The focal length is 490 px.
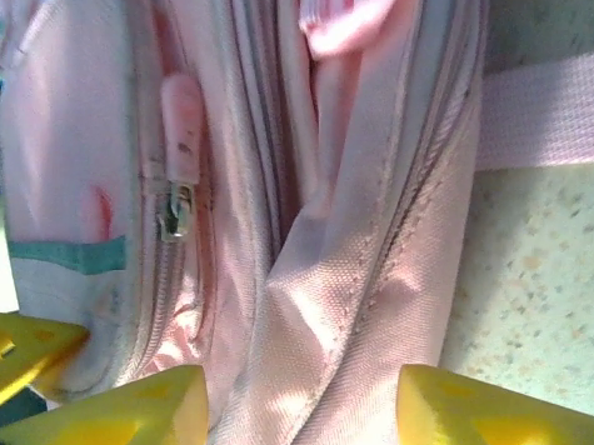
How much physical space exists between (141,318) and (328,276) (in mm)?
63

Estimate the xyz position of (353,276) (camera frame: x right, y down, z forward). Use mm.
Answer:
(13, 12, 111)

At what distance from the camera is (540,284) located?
130 millimetres

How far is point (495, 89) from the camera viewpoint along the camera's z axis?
0.438ft

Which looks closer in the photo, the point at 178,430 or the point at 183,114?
the point at 178,430

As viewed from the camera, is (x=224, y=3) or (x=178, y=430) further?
(x=224, y=3)

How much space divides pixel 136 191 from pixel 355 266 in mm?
65

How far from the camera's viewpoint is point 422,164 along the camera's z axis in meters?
0.108

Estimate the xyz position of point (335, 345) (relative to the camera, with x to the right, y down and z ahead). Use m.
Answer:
(0.009, 0.029, 0.117)

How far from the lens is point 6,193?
23.3cm

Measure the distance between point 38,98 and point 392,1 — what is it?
0.158 meters

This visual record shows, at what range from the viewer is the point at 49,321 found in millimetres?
168

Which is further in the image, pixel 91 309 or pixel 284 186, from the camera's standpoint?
pixel 91 309

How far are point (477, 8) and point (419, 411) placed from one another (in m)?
0.081

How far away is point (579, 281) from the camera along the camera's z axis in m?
0.122

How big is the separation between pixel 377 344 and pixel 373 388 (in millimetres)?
14

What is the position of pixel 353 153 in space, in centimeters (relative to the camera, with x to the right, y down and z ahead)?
(1.3, -1.5, 10.9)

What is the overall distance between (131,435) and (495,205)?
11.0 cm

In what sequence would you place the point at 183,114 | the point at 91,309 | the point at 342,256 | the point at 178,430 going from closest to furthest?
the point at 178,430 → the point at 342,256 → the point at 183,114 → the point at 91,309

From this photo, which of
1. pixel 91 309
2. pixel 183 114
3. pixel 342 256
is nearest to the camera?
pixel 342 256

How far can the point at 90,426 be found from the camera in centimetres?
7.1

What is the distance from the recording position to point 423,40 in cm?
9.9

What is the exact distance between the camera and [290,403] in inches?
4.89
